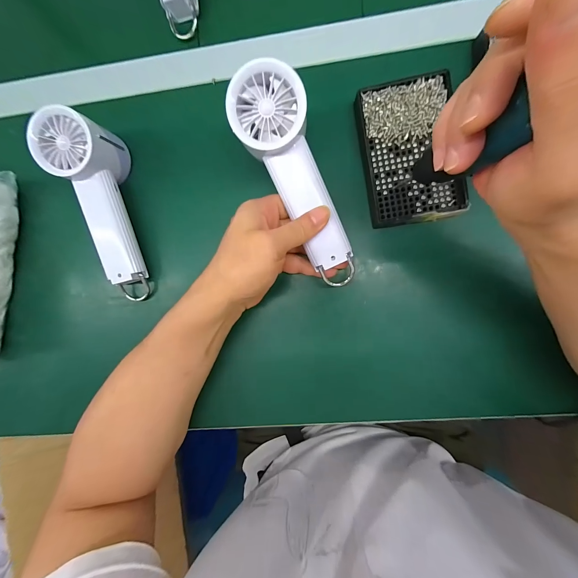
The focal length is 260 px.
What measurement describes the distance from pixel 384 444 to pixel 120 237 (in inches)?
15.83

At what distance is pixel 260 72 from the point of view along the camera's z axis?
0.671ft

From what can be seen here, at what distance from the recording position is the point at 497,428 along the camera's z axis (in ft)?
2.649

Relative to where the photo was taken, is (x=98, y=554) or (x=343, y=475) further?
(x=343, y=475)

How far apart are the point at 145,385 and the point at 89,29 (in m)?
1.039

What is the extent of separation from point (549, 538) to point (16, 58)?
1114 mm

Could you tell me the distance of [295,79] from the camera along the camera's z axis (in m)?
0.201

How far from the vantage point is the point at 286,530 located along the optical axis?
0.258 meters

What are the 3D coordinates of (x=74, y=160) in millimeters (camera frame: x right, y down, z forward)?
(-208, -125, 257)

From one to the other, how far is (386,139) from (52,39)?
0.914 metres

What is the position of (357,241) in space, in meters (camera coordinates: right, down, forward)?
(0.115, -0.080, 0.448)

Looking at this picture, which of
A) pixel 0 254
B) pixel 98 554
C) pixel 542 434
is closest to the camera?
pixel 98 554

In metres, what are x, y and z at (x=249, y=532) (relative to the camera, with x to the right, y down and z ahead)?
(-0.038, 0.236, 0.257)

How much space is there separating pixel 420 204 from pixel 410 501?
0.966 ft

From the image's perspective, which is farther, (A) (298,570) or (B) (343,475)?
(B) (343,475)

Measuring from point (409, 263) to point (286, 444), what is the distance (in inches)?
13.70

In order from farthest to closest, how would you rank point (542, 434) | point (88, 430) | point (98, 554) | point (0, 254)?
point (542, 434)
point (0, 254)
point (88, 430)
point (98, 554)

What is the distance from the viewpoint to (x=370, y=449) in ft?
1.107

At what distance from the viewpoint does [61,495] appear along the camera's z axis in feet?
0.820

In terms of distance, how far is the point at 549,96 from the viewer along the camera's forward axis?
0.092 meters

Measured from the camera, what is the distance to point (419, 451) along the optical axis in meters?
0.323

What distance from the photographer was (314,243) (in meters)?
0.248

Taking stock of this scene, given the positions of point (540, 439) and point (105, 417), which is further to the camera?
point (540, 439)
